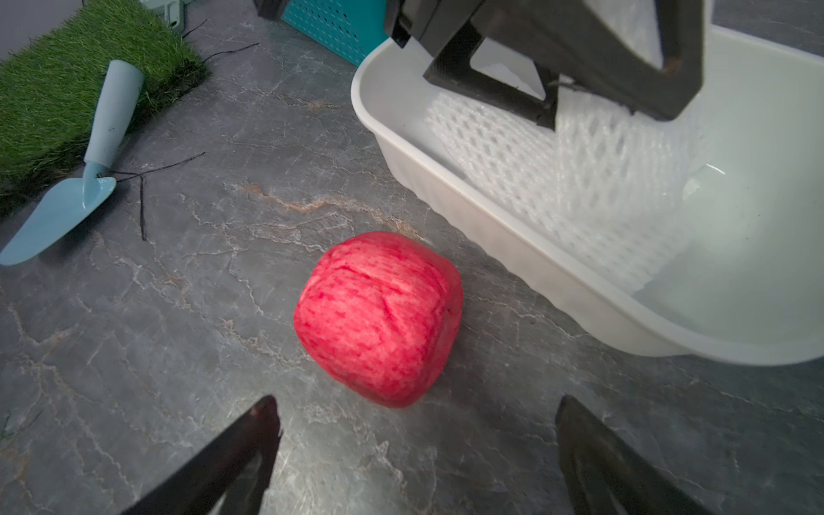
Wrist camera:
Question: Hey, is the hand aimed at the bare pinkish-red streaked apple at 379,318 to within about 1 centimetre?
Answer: No.

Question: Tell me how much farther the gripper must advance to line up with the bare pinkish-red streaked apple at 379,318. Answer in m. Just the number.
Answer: 0.022

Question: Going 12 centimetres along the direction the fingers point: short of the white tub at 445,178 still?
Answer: No.

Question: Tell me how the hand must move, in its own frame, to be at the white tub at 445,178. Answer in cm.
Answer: right 1.4, up 5.5, forward 7.3

